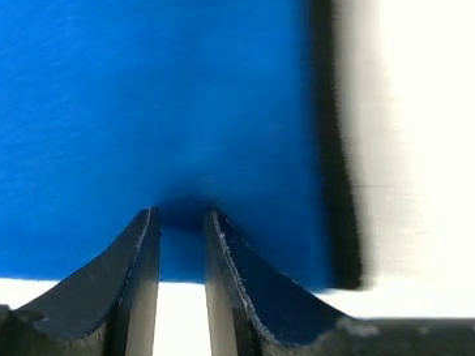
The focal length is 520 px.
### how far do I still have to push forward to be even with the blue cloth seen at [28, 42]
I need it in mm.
39

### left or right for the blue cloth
left

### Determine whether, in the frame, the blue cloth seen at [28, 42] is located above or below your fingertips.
above

